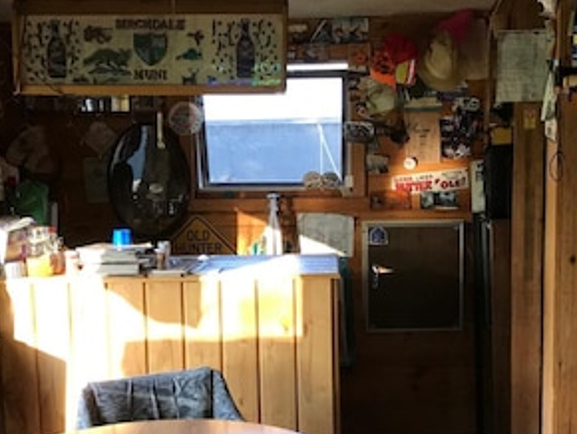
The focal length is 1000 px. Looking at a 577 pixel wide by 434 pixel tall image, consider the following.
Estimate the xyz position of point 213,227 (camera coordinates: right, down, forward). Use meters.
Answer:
(-0.38, 0.06, 5.11)

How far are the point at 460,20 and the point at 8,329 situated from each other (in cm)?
249

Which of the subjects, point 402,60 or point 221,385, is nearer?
point 221,385

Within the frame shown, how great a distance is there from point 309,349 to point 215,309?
1.29 feet

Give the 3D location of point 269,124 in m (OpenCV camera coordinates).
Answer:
(-0.10, -0.46, 5.08)

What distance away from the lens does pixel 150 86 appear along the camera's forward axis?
3875mm

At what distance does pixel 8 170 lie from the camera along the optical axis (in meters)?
4.67

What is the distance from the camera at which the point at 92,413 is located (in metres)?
3.24

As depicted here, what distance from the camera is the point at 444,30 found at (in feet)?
15.6

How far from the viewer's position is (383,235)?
5.02m

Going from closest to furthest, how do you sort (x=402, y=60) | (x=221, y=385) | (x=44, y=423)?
(x=221, y=385) < (x=44, y=423) < (x=402, y=60)

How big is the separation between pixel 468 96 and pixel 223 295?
181 cm

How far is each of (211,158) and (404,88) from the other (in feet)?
3.39

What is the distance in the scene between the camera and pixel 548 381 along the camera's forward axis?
3.54 m

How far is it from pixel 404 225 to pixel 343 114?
63 cm

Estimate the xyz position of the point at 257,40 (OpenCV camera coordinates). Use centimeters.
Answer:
(-12, -67, 389)

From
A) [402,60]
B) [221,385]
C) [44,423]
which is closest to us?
[221,385]

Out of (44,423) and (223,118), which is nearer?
(44,423)

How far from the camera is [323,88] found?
16.6 feet

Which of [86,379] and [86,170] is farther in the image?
[86,170]

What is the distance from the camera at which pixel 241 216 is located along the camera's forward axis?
5079 millimetres

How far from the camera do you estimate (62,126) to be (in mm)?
5096

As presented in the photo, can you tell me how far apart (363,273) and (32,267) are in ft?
5.78
